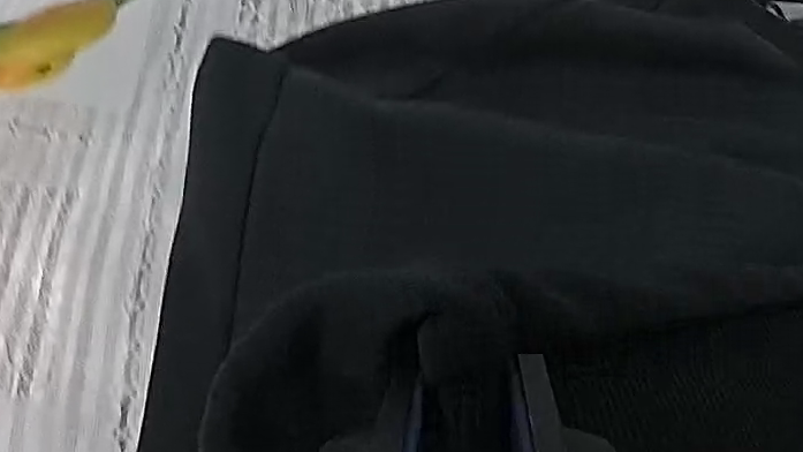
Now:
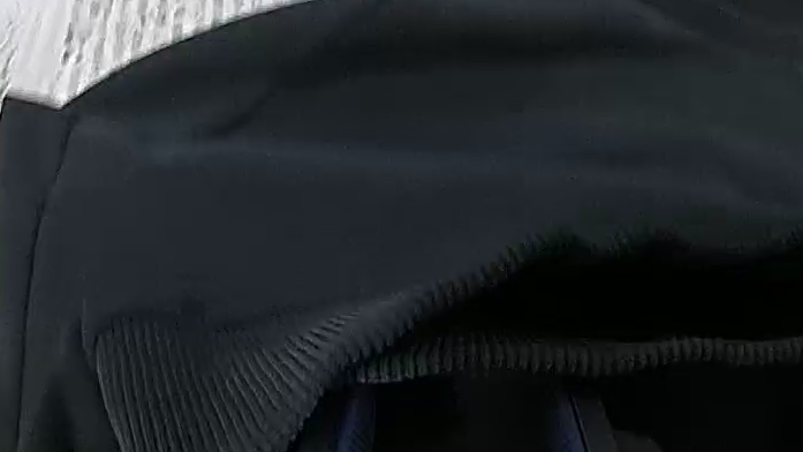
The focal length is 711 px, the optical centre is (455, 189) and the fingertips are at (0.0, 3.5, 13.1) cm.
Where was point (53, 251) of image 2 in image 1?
[270, 182]
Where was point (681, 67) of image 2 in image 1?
[786, 91]
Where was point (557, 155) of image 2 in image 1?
[701, 147]
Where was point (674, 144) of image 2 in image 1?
[789, 150]
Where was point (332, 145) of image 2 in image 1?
[520, 118]
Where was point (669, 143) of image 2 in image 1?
[786, 149]
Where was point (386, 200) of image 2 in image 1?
[573, 165]
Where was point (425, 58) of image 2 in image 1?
[589, 56]
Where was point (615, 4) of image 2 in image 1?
[735, 29]
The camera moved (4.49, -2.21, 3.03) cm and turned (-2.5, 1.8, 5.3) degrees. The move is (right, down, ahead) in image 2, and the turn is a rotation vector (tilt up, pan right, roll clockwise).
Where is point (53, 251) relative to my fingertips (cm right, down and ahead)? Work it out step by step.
Same point in image 1: (270, 182)
Lens distortion: too large to triangulate
Depth by eye ≈ 15.8 cm
Right of the camera ≈ -10.1 cm
Down from the camera ≈ 1.6 cm
Offset = (right, down, depth) − fingertips = (-10.1, 1.6, 15.8) − (0.0, 3.5, 13.1) = (-10.1, -1.9, 2.7) cm
Is that point where the fingertips would close? no
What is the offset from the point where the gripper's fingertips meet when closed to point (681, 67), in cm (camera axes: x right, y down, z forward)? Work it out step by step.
Same point in image 1: (786, 91)
Lens distortion: too large to triangulate
Depth by eye ≈ 24.0 cm
Right of the camera ≈ 8.0 cm
Down from the camera ≈ -4.3 cm
Offset = (right, down, depth) − fingertips = (8.0, -4.3, 24.0) − (0.0, 3.5, 13.1) = (8.0, -7.8, 10.9) cm
Is that point where the fingertips would close? no
